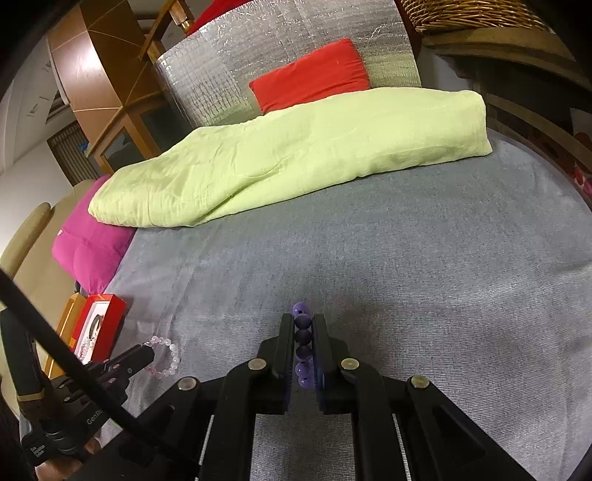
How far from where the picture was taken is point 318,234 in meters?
0.255

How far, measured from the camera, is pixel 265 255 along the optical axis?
0.869ft

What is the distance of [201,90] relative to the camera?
69.8 centimetres

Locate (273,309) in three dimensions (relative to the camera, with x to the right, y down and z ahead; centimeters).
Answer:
(-2.4, 4.5, 20.7)

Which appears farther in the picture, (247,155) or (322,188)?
(247,155)

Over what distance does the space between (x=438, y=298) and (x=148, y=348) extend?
0.269 metres

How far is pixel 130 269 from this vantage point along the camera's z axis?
41.8 centimetres

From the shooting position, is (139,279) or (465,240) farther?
(139,279)

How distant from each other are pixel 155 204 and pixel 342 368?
0.459 m

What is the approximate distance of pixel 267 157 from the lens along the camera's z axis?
1.103 ft

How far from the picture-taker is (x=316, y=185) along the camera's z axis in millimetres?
311

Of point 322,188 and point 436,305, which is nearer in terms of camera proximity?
point 436,305

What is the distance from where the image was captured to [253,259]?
268mm

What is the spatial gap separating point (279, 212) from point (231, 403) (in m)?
0.283

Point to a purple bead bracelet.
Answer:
[302,333]

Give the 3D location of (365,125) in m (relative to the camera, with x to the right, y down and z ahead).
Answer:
(0.093, -0.191, 0.272)

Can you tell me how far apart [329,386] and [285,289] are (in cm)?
15.0

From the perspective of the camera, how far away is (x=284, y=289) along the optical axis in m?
0.219
